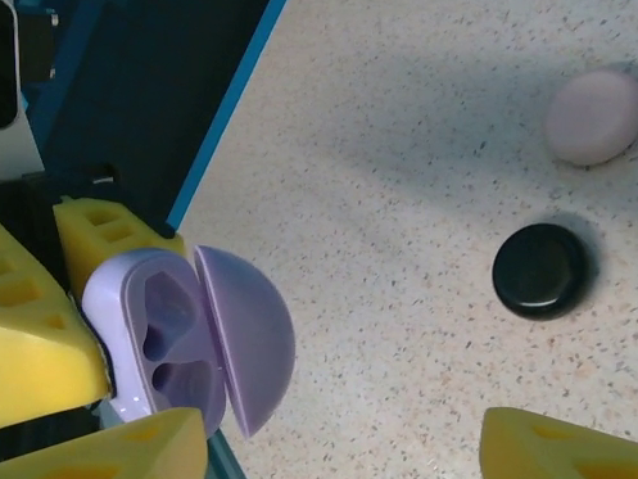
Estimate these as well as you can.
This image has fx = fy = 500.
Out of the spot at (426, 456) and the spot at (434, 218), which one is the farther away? the spot at (434, 218)
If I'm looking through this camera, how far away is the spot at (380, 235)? 36.0 centimeters
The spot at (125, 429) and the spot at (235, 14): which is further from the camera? the spot at (235, 14)
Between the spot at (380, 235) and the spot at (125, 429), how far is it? 29.1 centimeters
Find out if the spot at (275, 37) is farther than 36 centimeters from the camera yes
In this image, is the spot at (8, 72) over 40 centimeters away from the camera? no
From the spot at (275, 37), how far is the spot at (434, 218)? 38.4 centimeters
